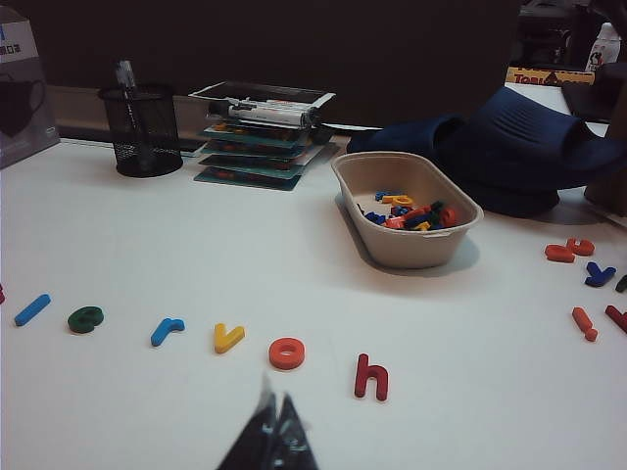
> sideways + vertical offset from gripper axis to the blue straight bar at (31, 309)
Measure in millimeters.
left by 211 mm / down by 143 mm
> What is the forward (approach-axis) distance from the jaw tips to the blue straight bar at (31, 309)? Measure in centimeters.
19.0 cm
